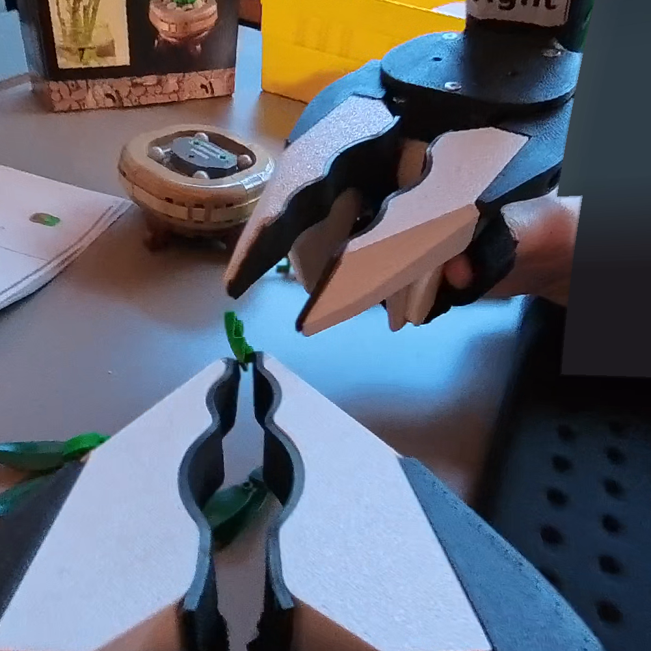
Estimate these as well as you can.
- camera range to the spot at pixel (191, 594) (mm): 65
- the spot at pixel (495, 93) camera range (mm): 211
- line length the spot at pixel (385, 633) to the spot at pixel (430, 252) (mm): 123
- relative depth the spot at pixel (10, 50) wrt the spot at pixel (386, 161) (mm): 368
